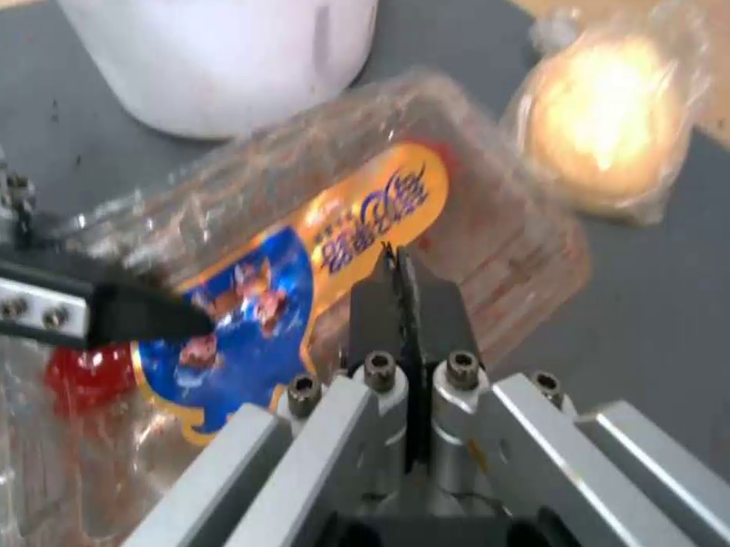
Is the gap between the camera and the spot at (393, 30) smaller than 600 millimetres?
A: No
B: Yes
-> B
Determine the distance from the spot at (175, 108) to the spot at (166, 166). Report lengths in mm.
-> 25 millimetres
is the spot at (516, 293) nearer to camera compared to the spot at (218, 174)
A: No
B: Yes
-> B
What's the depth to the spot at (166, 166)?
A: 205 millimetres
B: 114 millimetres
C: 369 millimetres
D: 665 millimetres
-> A
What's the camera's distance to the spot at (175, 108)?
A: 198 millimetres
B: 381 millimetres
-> A
